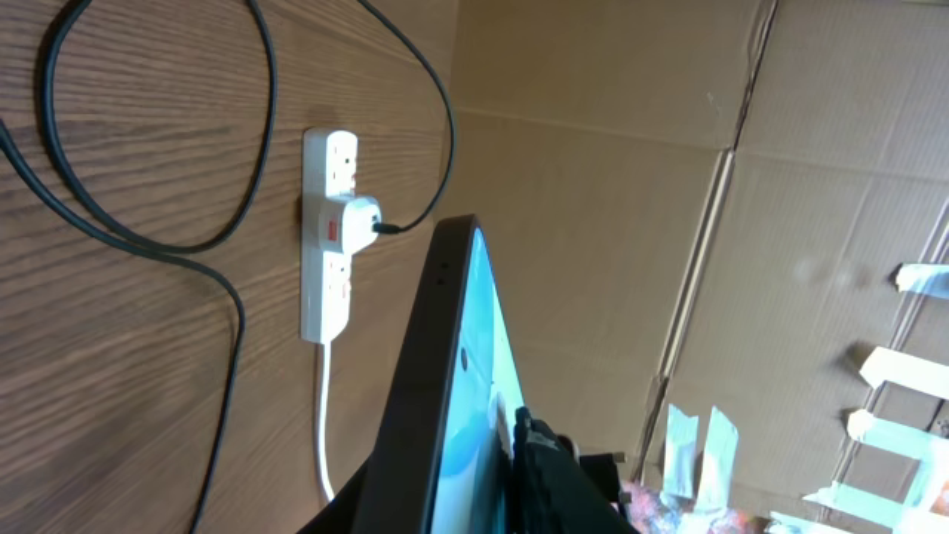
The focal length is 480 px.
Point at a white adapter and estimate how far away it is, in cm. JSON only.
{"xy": [341, 214], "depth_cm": 41.5}
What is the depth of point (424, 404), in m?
0.066
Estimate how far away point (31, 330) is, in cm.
23.4
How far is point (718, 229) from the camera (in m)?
0.730
